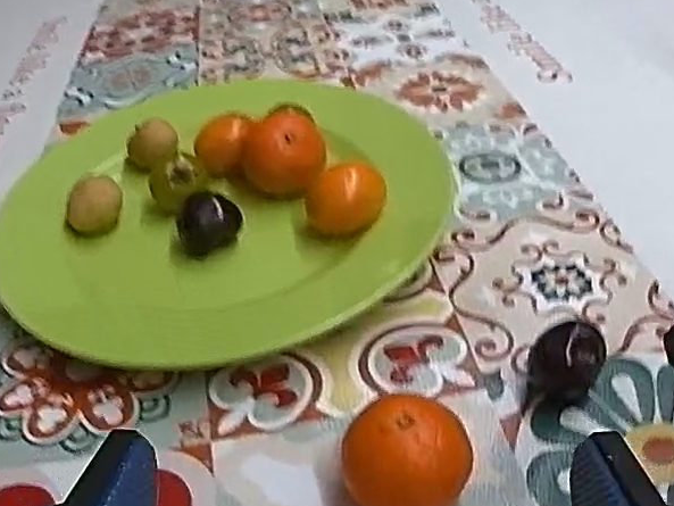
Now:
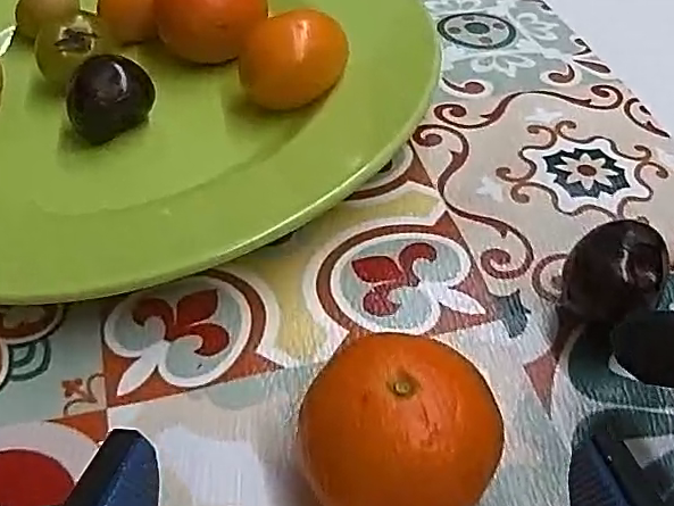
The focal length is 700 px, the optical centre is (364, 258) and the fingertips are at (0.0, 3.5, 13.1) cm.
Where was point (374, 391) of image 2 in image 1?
[387, 426]
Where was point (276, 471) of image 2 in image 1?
[326, 482]
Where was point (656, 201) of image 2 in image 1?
[613, 303]
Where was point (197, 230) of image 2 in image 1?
[275, 323]
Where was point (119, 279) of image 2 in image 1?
[219, 355]
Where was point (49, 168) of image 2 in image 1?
[164, 273]
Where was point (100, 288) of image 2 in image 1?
[205, 361]
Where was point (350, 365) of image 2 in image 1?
[375, 412]
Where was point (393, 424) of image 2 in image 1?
[397, 446]
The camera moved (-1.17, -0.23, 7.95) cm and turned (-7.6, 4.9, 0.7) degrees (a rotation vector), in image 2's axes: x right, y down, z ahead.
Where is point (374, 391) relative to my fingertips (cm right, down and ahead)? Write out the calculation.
Same point in image 1: (387, 426)
Lens distortion: small
With the camera's turn undone = (387, 426) rotated by (7.6, -4.9, -0.7) degrees = (329, 330)
Shift in y = 330 - 391 = -61 px
Pixels from centre = 330 - 258 = 72 px
Depth = (focal length * move down - pixels from centre * move ahead) / shift = (700 * (-0.23) - 72 * 7.95) / (-61) = (-161 - 572.4) / (-61) = -733.4 / (-61) = 12.0 cm
Right of the camera = (x - centre x) * depth / focal length = (374 - 364) * 12.0 / 700 = 0.2 cm
Down from the camera = (y - centre y) * depth / focal length = (391 - 258) * 12.0 / 700 = 2.3 cm
From the fingertips = (right, down, depth) - fingertips = (0.2, 2.3, 12.0) - (0.0, 3.5, 13.1) = (0.2, -1.2, -1.1) cm
Between the fingers? maybe
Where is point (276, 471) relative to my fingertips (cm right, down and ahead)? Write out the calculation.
Same point in image 1: (326, 482)
Lens distortion: small
With the camera's turn undone = (326, 482) rotated by (7.6, -4.9, -0.7) degrees = (270, 385)
Shift in y = 385 - 471 = -86 px
Pixels from centre = 385 - 258 = 127 px
Depth = (focal length * move down - pixels from centre * move ahead) / shift = (700 * (-0.23) - 127 * 7.95) / (-86) = (-161 - 1009.65) / (-86) = -1170.65 / (-86) = 13.6 cm
Right of the camera ~ -1.8 cm
Down from the camera ~ 4.3 cm
From the fingertips = (right, down, depth) - fingertips = (-1.8, 4.3, 13.6) - (0.0, 3.5, 13.1) = (-1.8, 0.8, 0.5) cm
Between the fingers? yes
